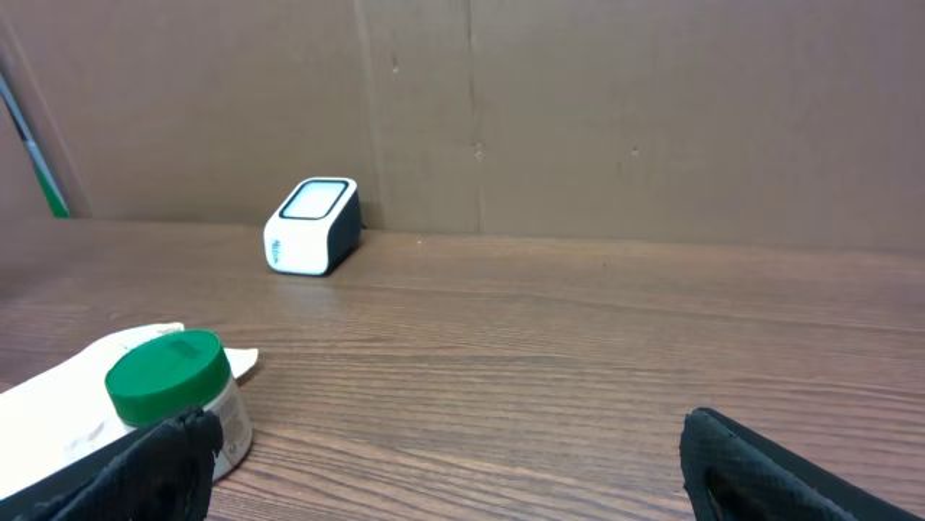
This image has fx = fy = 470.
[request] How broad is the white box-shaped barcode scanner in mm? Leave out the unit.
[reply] 117
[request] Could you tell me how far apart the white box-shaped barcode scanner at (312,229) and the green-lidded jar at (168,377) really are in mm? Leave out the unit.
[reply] 294
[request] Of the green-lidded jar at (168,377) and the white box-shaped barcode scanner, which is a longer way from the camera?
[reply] white box-shaped barcode scanner
